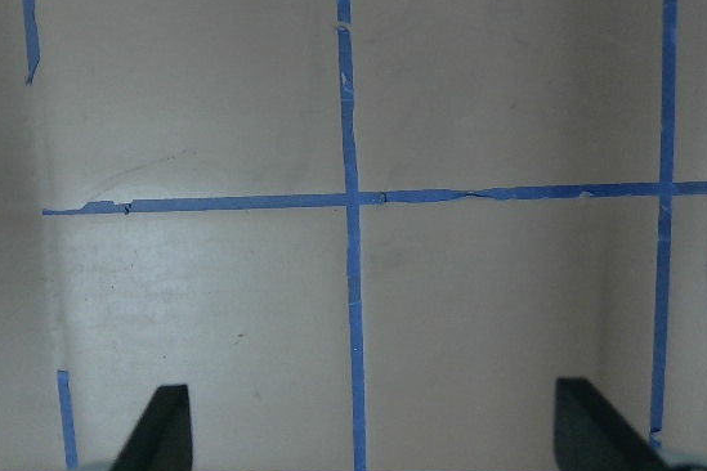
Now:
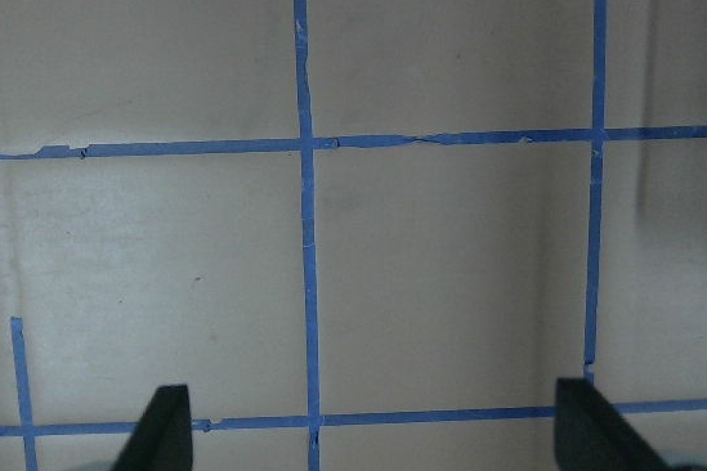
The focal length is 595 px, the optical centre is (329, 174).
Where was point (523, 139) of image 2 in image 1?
[584, 194]
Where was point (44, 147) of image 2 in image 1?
[89, 202]
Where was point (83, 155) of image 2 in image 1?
[126, 210]
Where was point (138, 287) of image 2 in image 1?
[182, 343]
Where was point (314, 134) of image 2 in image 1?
[361, 189]
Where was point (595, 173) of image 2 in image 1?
[663, 229]
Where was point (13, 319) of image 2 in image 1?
[59, 372]
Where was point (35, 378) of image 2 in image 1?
[81, 431]
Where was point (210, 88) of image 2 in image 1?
[253, 142]
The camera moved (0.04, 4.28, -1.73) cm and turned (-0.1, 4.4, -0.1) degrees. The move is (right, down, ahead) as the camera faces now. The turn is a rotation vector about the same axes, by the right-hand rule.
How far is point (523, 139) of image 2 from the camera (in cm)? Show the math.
Same point in image 1: (584, 194)
Lens distortion: small
Corrected for the turn = (584, 194) rotated by (0.1, -4.4, 0.1) degrees = (531, 193)
Parallax in y = 193 - 139 = 54 px
Pixels from centre = 193 - 174 = 19 px
Depth = (focal length × move down - pixels from centre × move ahead) / parallax = (595 × 4.28 - 19 × (-1.73)) / 54 = (2546.6 - (-32.87)) / 54 = 2579.47 / 54 = 47.8 cm
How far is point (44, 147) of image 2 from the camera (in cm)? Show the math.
Same point in image 1: (89, 202)
Lens distortion: small
Corrected for the turn = (89, 202) rotated by (0.1, -4.4, 0.1) degrees = (34, 201)
Parallax in y = 201 - 147 = 54 px
Pixels from centre = 201 - 174 = 27 px
Depth = (focal length × move down - pixels from centre × move ahead) / parallax = (595 × 4.28 - 27 × (-1.73)) / 54 = (2546.6 - (-46.71)) / 54 = 2593.31 / 54 = 48.0 cm
